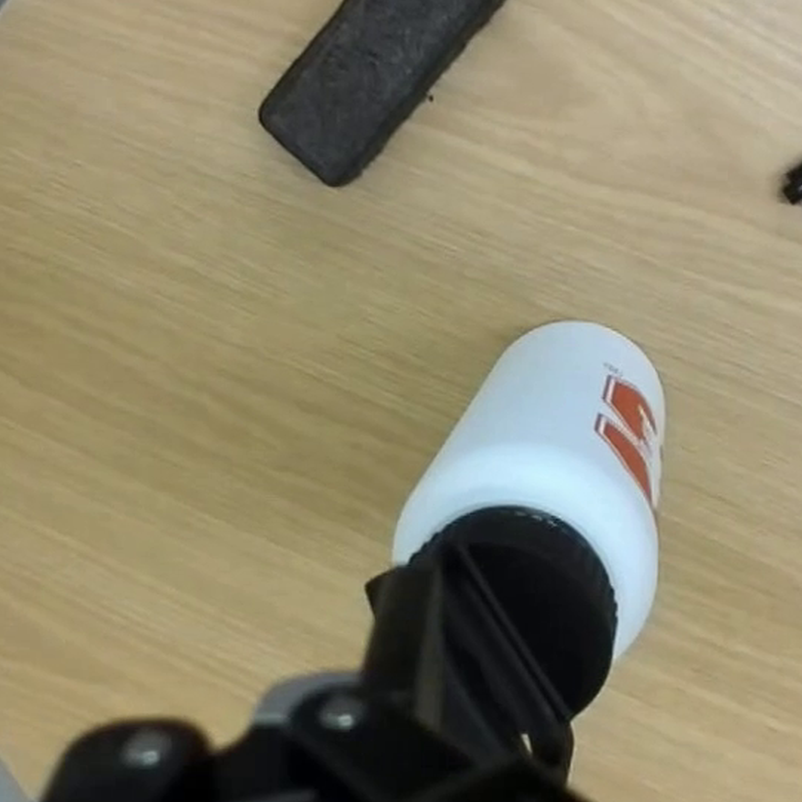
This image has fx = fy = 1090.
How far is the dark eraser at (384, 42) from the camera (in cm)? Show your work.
True size ~ 5.0 cm
Opposite edges: (340, 5), (432, 82)
Size in pixels = sqrt((432 - 340)**2 + (82 - 5)**2) = 120 px
Distance = focal length * true size / size in pixels = 1090 * 5.0 / 120 = 45.4 cm
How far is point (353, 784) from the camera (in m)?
0.103
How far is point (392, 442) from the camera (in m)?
0.563
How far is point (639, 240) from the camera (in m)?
0.513
